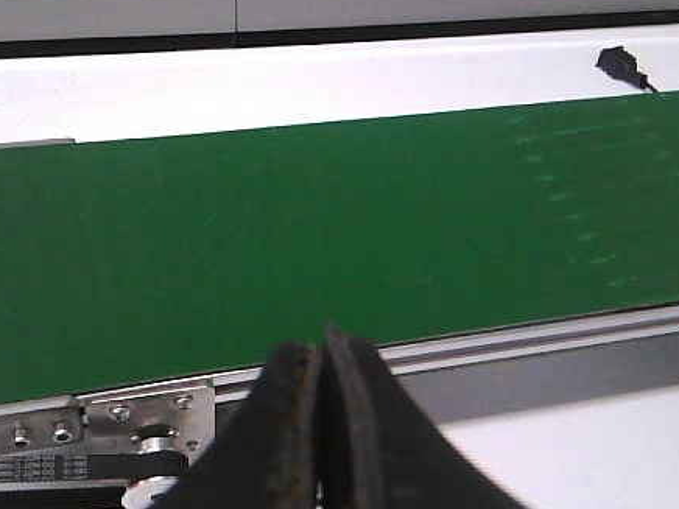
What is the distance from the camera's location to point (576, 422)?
15.39 inches

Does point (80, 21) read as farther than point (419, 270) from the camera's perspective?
Yes

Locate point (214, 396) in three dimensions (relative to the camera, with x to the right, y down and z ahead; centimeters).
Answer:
(-5.1, 5.7, 31.1)

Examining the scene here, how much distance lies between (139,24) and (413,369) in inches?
14.26

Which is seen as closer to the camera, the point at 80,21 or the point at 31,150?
the point at 31,150

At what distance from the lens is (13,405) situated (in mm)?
288

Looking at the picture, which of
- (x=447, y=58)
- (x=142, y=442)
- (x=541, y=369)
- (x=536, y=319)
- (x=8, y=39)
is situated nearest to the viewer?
(x=142, y=442)

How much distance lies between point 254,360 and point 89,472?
75 millimetres

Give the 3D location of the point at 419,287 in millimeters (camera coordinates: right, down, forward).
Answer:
(36, 15, 347)

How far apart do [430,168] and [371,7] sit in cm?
24.2

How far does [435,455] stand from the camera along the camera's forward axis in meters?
0.081

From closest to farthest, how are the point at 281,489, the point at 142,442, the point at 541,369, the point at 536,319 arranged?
1. the point at 281,489
2. the point at 142,442
3. the point at 536,319
4. the point at 541,369

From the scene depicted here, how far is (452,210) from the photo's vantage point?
38.2 cm

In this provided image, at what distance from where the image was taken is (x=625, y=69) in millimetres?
598

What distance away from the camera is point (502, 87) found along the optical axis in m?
0.579

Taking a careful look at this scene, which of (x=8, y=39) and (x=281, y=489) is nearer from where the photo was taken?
(x=281, y=489)

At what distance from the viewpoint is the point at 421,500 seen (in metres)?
0.071

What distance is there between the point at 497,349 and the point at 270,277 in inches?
4.14

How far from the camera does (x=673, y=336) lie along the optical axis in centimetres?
37.2

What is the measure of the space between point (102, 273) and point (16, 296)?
0.117 feet

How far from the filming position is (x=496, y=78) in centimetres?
58.6

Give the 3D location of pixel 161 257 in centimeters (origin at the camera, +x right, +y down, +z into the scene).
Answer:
(-8.1, 0.1, 34.6)

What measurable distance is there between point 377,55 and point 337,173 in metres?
0.232
